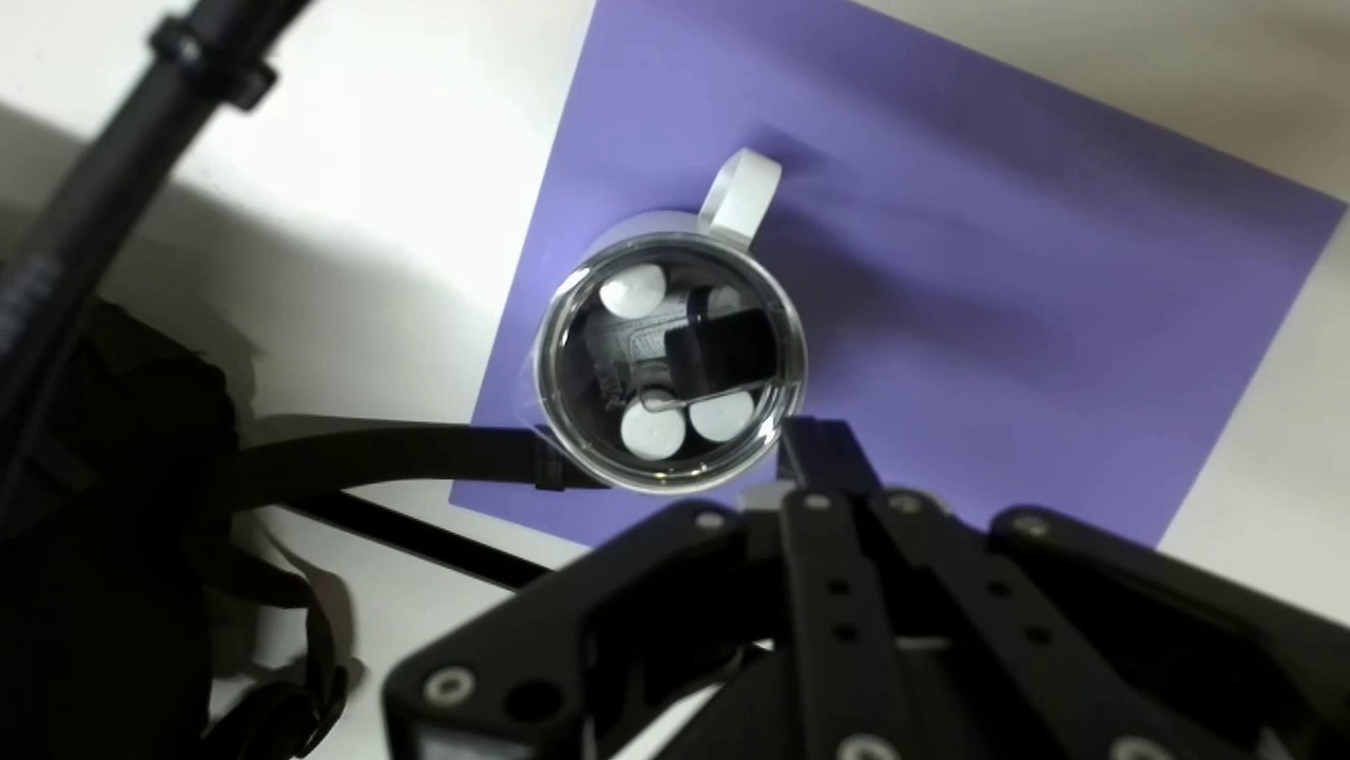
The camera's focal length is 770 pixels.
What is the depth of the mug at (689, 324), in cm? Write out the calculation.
Physical size ≈ 8.2 cm
Opposite edges: (535, 346), (794, 310)
Apparent size = √((794 − 535)² + (346 − 310)²) = 261 px
Distance = focal length × physical size / apparent size = 770 × 8.2 / 261 = 24.2 cm
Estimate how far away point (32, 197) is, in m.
0.317
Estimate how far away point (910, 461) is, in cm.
36.1
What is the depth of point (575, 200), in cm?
32.4
